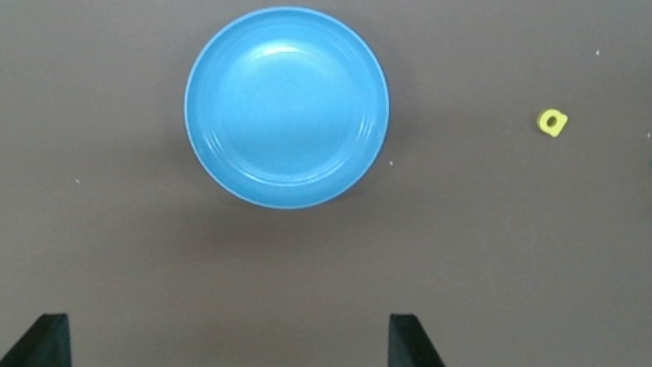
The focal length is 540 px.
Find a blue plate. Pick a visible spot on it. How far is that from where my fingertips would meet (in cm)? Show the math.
Where the fingertips would meet: pixel (230, 326), depth ≈ 16.4 cm
Blue plate: pixel (287, 108), depth ≈ 54.6 cm
Forward = object depth − fingertip depth = 54.6 − 16.4 = 38.2 cm
Right of the fingertips ≈ 3.3 cm
Down from the fingertips ≈ -7.5 cm
Total distance = √(forward² + right² + down²) = √(38.2² + 3.3² + (-7.5)²) = 39.1 cm
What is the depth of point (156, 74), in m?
0.548
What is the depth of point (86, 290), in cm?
58.7
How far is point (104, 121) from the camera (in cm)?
55.6
